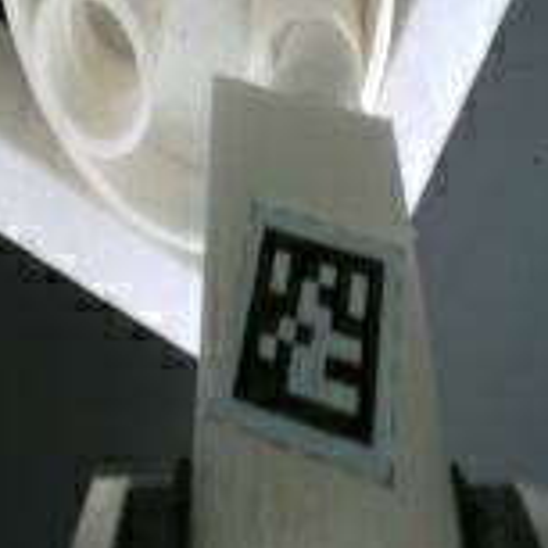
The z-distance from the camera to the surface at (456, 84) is 14.7 cm.
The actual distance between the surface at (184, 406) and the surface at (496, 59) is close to 14.5 cm.
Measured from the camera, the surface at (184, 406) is 24.3 cm away.
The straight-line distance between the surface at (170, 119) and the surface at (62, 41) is 3.5 cm.
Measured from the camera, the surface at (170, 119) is 18.0 cm away.
